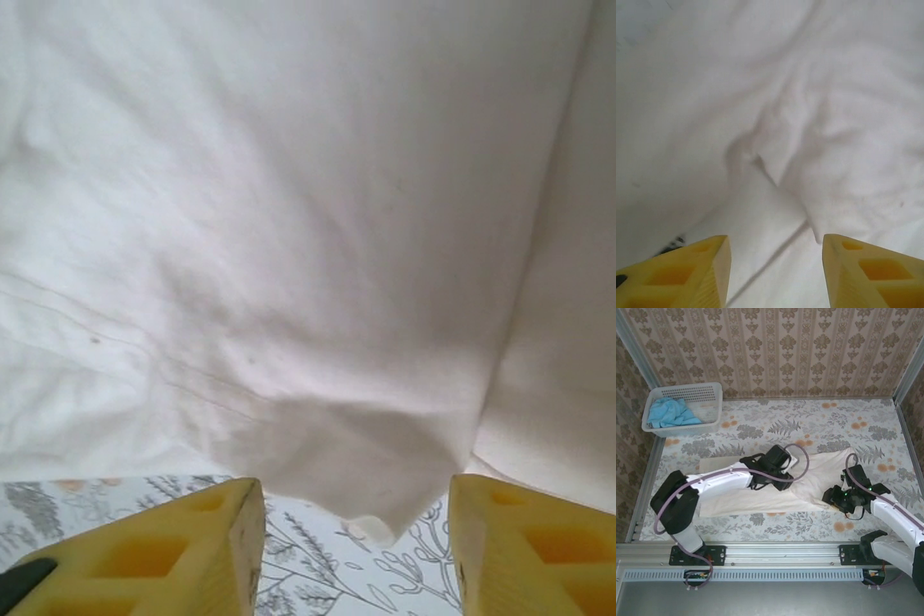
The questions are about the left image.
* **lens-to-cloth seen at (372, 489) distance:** 0.13 metres
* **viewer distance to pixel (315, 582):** 0.17 metres
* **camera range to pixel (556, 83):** 0.09 metres
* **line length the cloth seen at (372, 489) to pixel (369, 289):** 0.05 metres
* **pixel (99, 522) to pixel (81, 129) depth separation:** 0.11 metres
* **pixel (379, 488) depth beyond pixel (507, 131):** 0.03 metres
